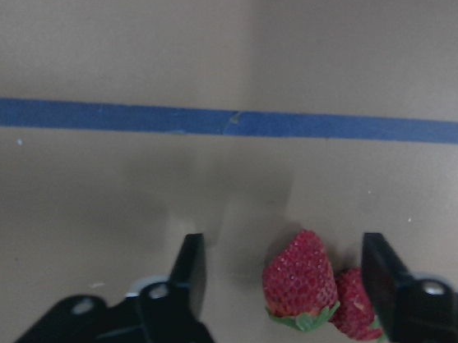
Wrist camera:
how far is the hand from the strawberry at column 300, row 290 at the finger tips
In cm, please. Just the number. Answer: 1.6
